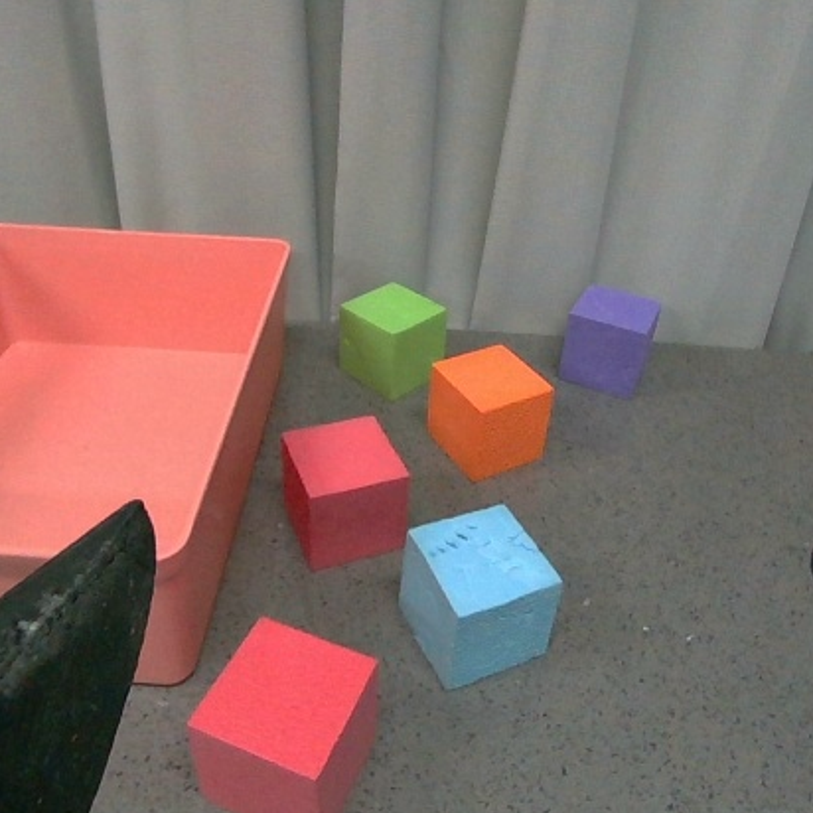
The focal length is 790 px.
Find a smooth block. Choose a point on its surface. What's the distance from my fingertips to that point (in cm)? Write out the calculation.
Where the fingertips would meet: pixel (485, 531), depth ~ 10.2 cm
Smooth block: pixel (478, 598), depth ~ 37.6 cm
Forward = object depth - fingertip depth = 37.6 - 10.2 = 27.4 cm
Right of the fingertips ~ 2.5 cm
Down from the fingertips ~ 8.2 cm
Straight-line distance = sqrt(forward**2 + right**2 + down**2) = sqrt(27.4**2 + 2.5**2 + 8.2**2) = 28.7 cm
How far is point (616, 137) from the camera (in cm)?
62.3
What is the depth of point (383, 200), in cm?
64.0
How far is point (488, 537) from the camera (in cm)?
41.0
